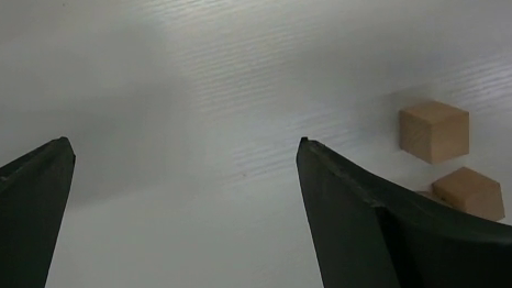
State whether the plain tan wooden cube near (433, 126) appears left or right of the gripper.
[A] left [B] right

B

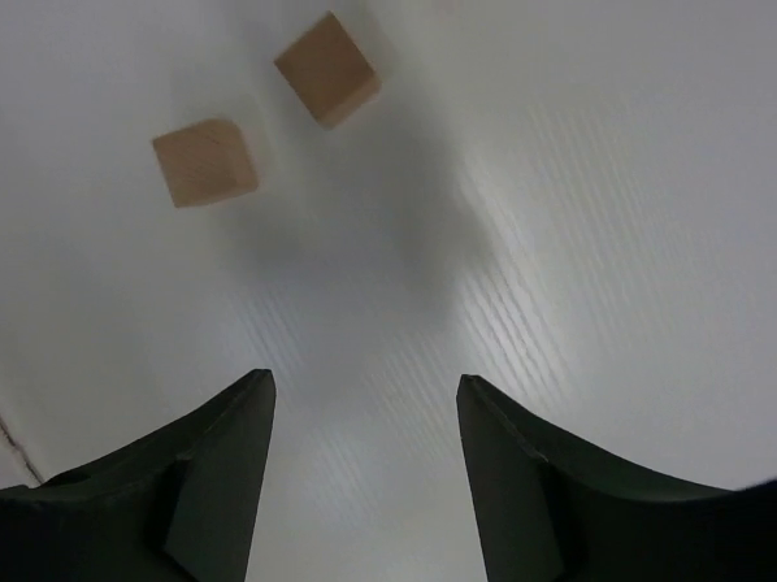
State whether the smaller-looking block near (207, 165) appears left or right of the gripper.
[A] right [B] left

B

